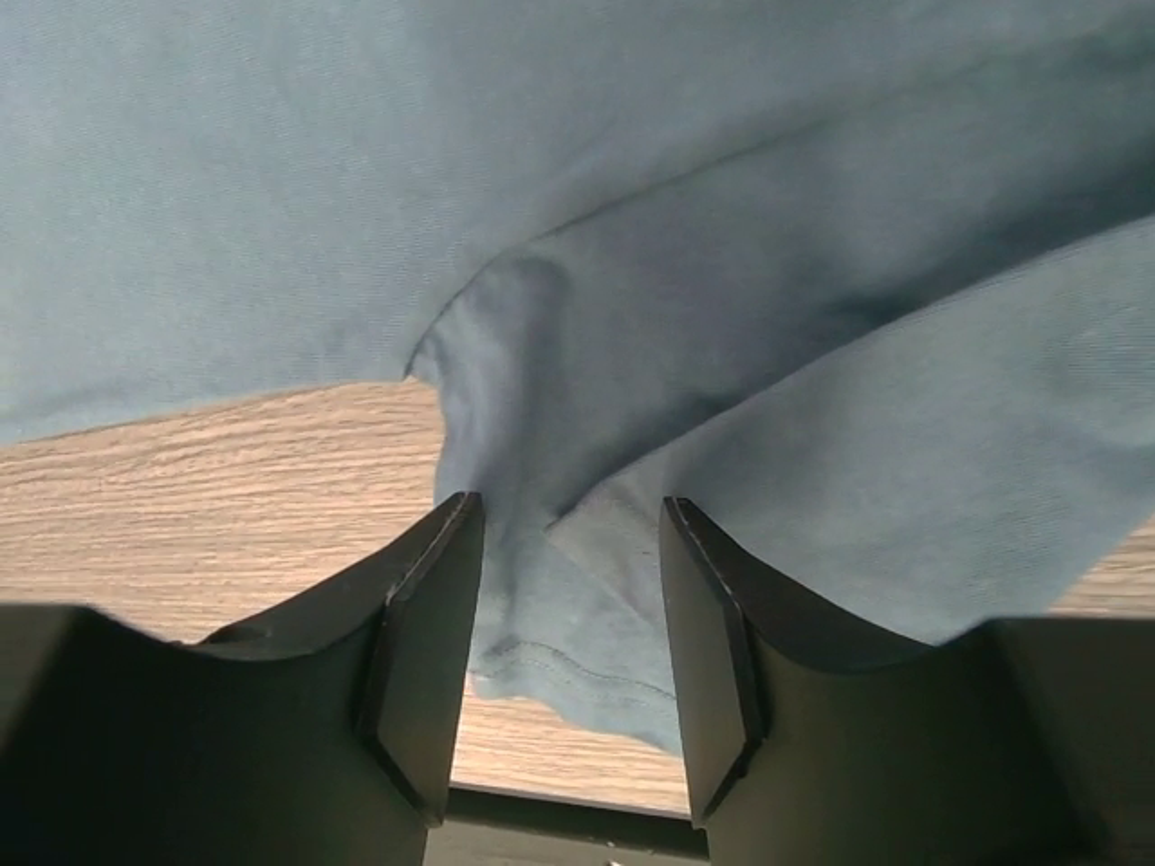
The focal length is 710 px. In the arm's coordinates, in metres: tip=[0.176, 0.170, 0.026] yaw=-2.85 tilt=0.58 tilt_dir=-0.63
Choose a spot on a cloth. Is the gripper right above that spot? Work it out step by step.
Cloth: pixel (796, 266)
Spot straight below the gripper: (586, 492)
Error right in the image ≈ 0.038 m
Error up in the image ≈ 0.053 m
Image right, in the arm's axes = (cos(yaw), sin(yaw)) = (cos(-2.85), sin(-2.85)) = (-0.958, -0.287)
Image up, in the arm's axes = (-sin(yaw), cos(yaw)) = (0.287, -0.958)
Move = error right · image right + error up · image up = 0.038 · (-0.958, -0.287) + 0.053 · (0.287, -0.958) = (-0.021, -0.062) m
New position = tip + move = (0.176, 0.170) + (-0.021, -0.062) = (0.155, 0.108) m
Length of the move = √((-0.021)² + (-0.062)²) = 0.065 m
Lined up (within 0.02 m)? 0.065 ≥ 0.02, so no
